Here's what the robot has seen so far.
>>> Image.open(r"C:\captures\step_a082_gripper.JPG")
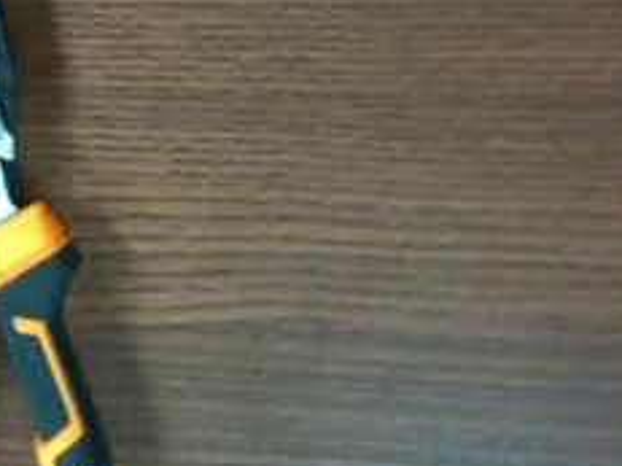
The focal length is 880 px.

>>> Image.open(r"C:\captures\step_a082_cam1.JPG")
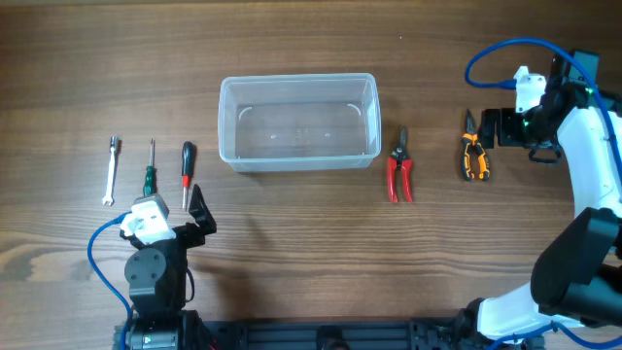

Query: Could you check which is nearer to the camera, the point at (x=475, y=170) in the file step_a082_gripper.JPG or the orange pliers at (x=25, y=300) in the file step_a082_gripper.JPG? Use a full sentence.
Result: In the depth comparison of the point at (x=475, y=170) in the file step_a082_gripper.JPG and the orange pliers at (x=25, y=300) in the file step_a082_gripper.JPG, the closer one is the orange pliers at (x=25, y=300) in the file step_a082_gripper.JPG.
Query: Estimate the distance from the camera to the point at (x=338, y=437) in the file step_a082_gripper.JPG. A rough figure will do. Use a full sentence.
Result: Measured from the camera, the point at (x=338, y=437) in the file step_a082_gripper.JPG is 0.20 meters away.
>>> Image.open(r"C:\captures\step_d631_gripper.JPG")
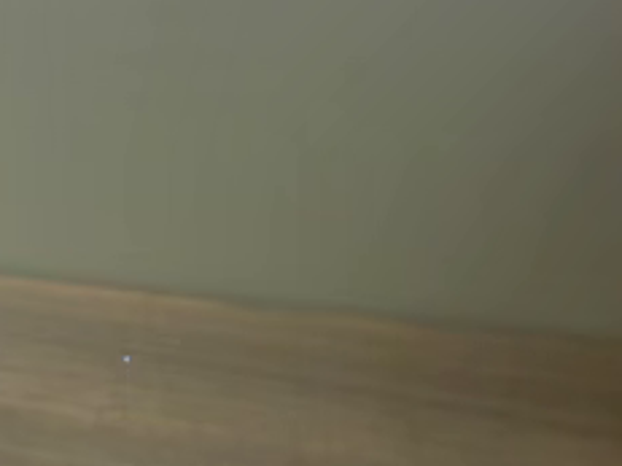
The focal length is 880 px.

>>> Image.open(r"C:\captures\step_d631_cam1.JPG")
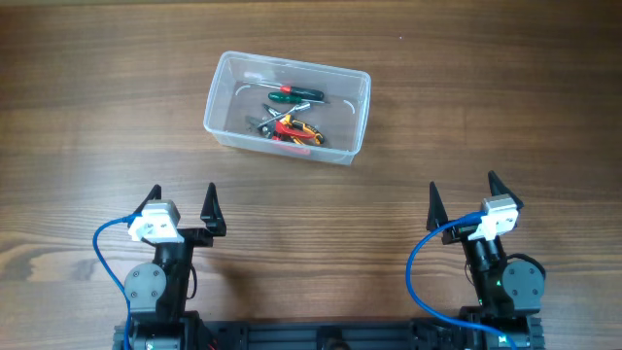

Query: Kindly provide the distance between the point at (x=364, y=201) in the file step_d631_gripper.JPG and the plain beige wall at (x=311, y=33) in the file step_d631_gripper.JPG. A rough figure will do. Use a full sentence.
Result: The 3D distance between the point at (x=364, y=201) in the file step_d631_gripper.JPG and the plain beige wall at (x=311, y=33) in the file step_d631_gripper.JPG comes to 0.12 meters.
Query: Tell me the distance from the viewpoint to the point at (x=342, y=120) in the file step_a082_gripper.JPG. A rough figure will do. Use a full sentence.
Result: The z-distance from the camera to the point at (x=342, y=120) in the file step_a082_gripper.JPG is 0.20 meters.
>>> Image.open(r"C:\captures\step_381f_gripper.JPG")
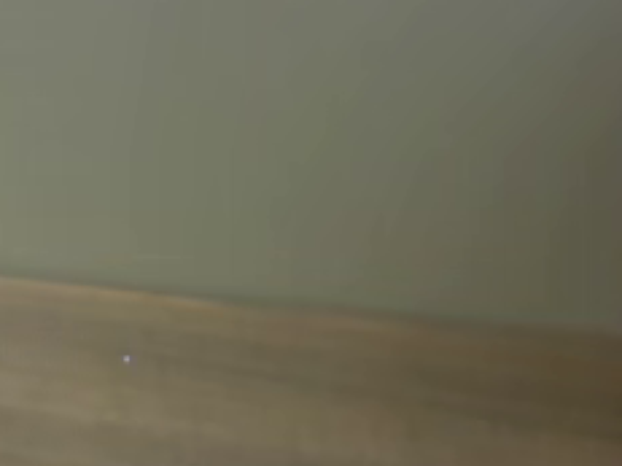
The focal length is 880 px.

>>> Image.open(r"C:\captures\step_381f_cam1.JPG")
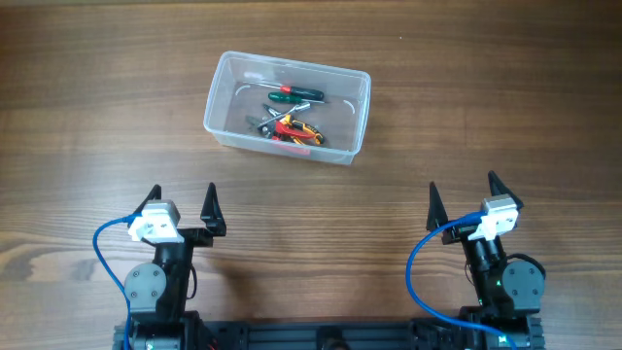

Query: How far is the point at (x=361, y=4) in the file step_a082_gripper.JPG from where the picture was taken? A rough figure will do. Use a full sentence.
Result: Looking through the camera, the point at (x=361, y=4) in the file step_a082_gripper.JPG is about 0.20 meters away.
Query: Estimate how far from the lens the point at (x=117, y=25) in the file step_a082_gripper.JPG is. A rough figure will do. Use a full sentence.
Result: The point at (x=117, y=25) in the file step_a082_gripper.JPG appears at a camera distance of 0.19 meters.
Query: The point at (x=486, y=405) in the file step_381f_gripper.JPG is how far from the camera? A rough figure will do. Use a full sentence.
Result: The distance between the lens and the point at (x=486, y=405) in the file step_381f_gripper.JPG is 0.55 meters.
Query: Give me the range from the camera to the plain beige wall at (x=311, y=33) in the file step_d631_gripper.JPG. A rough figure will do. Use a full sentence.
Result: The distance between the camera and the plain beige wall at (x=311, y=33) in the file step_d631_gripper.JPG comes out to 0.58 meters.
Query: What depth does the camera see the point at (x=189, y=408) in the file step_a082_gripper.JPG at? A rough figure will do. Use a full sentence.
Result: The camera sees the point at (x=189, y=408) in the file step_a082_gripper.JPG at a depth of 0.20 meters.
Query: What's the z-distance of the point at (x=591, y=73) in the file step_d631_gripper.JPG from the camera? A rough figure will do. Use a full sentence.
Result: The point at (x=591, y=73) in the file step_d631_gripper.JPG sits 0.60 meters from the camera.
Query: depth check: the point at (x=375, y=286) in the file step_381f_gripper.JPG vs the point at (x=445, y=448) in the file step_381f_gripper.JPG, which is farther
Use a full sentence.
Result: Between the point at (x=375, y=286) in the file step_381f_gripper.JPG and the point at (x=445, y=448) in the file step_381f_gripper.JPG, the one lying at greater depth is the point at (x=375, y=286) in the file step_381f_gripper.JPG.
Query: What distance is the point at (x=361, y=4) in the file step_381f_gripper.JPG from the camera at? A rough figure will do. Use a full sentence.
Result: The camera sees the point at (x=361, y=4) in the file step_381f_gripper.JPG at a depth of 0.58 meters.
